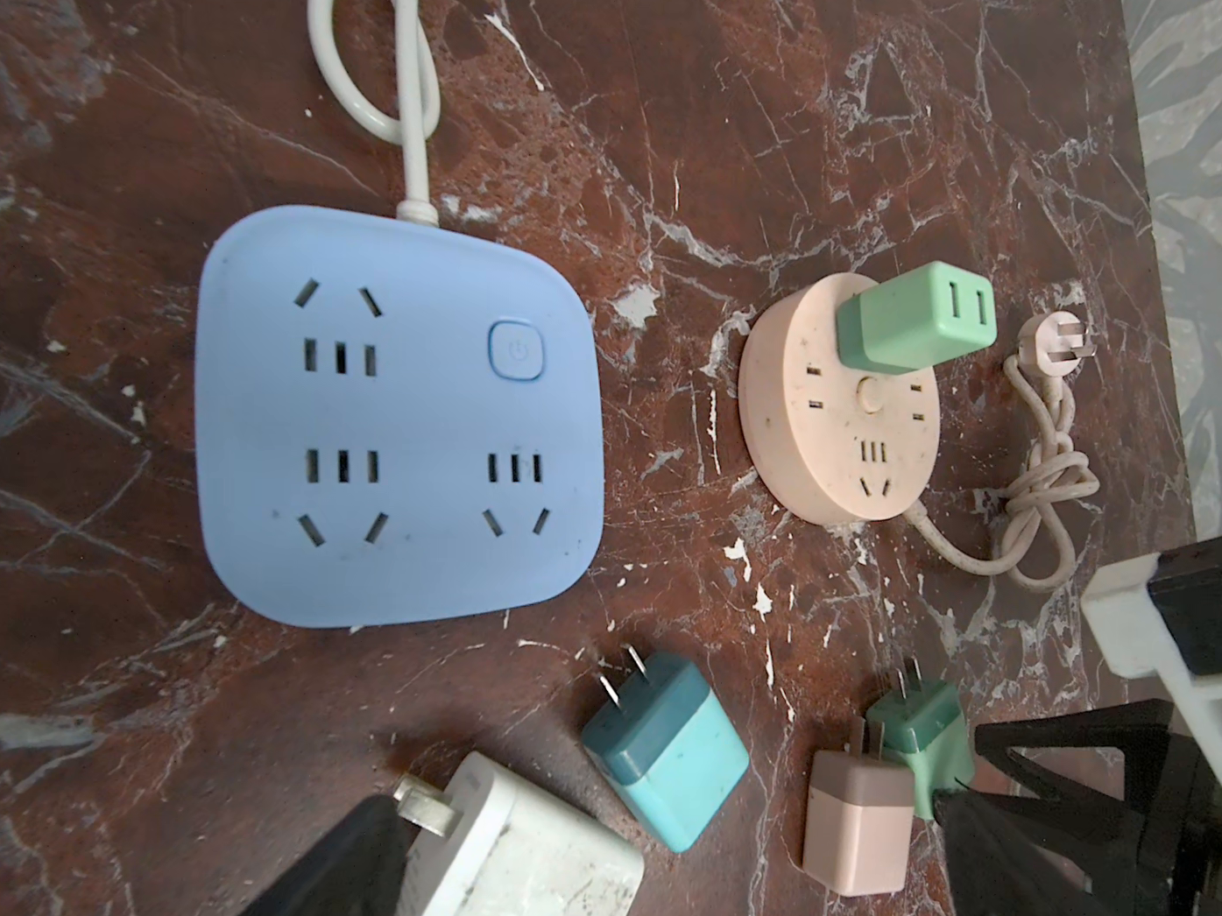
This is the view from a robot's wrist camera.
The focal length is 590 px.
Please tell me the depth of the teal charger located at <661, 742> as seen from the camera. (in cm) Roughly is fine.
That's 19 centimeters.
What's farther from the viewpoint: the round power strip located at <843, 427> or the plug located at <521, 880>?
The round power strip, I'd say.
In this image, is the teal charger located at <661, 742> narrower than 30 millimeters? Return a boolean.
False
